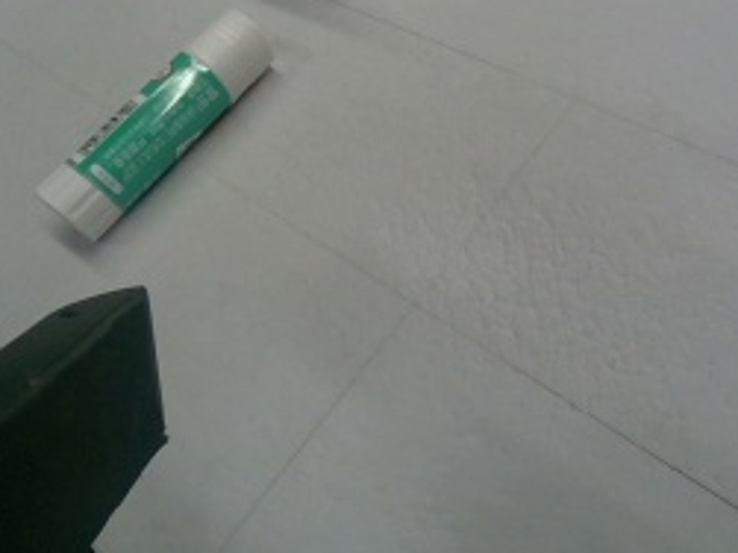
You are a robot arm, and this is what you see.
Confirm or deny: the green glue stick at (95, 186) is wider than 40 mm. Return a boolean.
False
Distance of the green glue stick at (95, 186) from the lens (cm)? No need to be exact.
21 cm
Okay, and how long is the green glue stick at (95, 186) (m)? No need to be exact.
0.09 m
